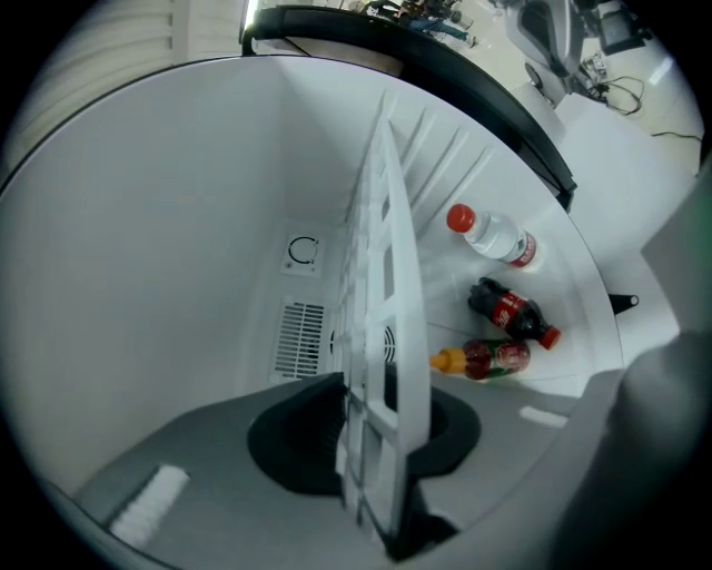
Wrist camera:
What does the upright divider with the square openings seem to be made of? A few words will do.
White plastic, it seems

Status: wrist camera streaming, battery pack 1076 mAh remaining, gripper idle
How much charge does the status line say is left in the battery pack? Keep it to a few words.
1076 mAh

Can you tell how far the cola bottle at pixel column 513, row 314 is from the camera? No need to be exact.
about 19 centimetres

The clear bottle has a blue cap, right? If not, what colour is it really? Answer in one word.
Red

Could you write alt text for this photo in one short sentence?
Three bottles lie on one side of a pale compartment split by a grid-like divider.

